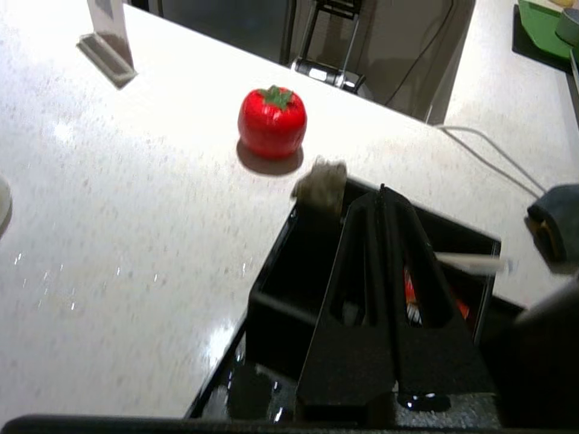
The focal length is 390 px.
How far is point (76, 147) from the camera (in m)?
0.392
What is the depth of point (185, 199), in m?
0.381
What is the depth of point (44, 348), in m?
0.275
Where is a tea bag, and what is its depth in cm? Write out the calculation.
Pixel: (321, 183)
Endpoints: (304, 176), (343, 191)
Span in pixels = √((343 - 304)² + (191 - 176)²) = 42 px
Physical span ≈ 3.3 cm
Distance from the camera = focal length · physical span / span in pixels = 390 · 3.3 / 42 = 30.6 cm
